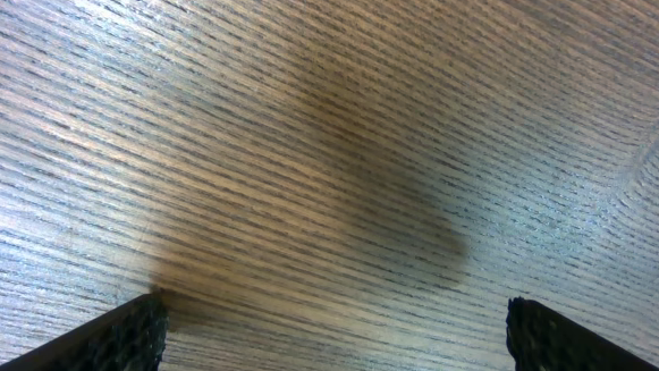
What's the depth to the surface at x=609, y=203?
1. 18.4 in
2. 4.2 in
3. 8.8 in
2

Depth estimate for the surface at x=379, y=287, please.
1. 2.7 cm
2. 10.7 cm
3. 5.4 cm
2

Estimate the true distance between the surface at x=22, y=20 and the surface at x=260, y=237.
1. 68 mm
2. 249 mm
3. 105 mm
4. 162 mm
1

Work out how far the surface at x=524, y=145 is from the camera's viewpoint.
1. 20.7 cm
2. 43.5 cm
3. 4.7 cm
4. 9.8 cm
4

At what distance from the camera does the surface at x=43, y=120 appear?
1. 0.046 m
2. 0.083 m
2

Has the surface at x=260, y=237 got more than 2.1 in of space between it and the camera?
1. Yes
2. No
1

